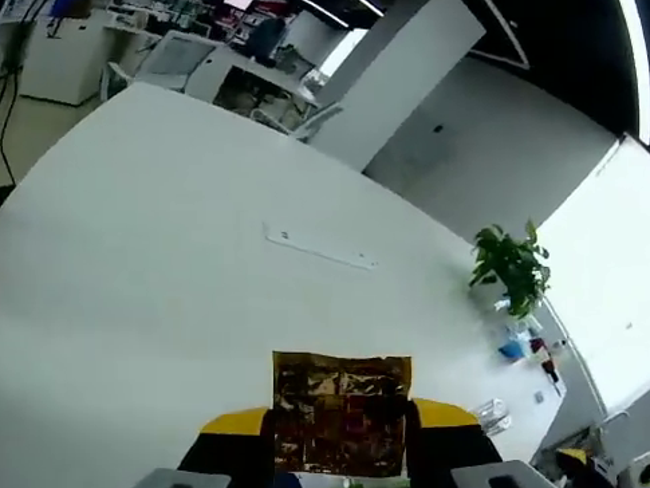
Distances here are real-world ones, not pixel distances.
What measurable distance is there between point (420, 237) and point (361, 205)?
1.000ft

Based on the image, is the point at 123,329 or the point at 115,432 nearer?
the point at 115,432

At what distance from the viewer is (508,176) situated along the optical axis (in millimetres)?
2392

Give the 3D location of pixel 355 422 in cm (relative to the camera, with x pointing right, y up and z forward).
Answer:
(1.2, -6.9, 9.4)

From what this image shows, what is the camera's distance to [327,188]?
2.741 feet

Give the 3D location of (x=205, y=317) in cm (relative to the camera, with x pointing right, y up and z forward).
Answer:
(-14.6, -8.5, 31.5)

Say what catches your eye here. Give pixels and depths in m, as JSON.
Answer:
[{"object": "potted plant", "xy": [512, 268], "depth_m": 0.844}, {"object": "white table", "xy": [144, 288], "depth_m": 0.288}, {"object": "brown-gold foil sachet", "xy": [342, 412], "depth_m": 0.099}]

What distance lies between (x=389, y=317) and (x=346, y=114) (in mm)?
2687

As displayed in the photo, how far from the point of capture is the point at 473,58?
117.51 inches

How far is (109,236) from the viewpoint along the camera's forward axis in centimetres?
30.0

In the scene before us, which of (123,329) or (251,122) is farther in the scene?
(251,122)

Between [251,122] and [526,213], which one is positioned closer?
[251,122]

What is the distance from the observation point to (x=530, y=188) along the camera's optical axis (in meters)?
2.186

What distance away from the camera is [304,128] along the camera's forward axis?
181.2cm

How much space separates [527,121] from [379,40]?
69.89 inches

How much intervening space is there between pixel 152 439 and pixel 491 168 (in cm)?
322.0

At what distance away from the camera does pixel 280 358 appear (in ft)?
0.360

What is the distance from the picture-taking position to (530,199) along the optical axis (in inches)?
85.41
